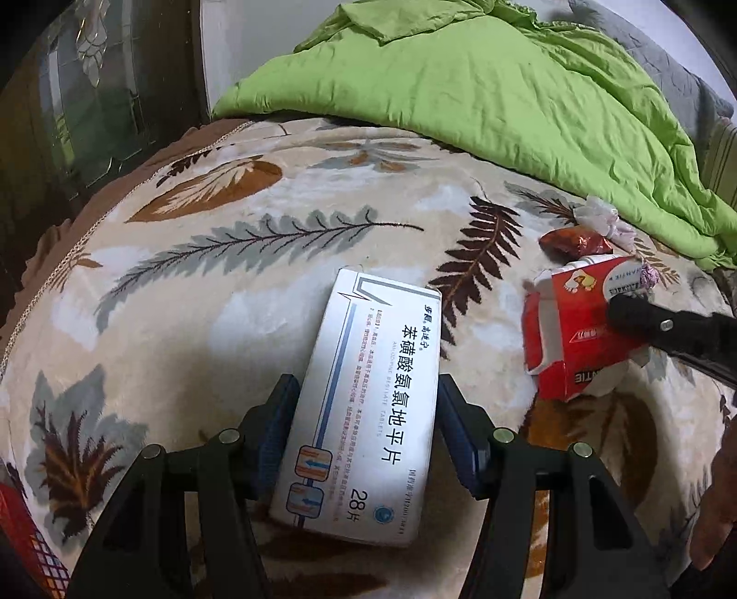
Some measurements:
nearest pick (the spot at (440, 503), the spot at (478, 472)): The spot at (478, 472).
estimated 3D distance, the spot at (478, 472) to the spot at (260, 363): 104 mm.
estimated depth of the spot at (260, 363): 127 mm.
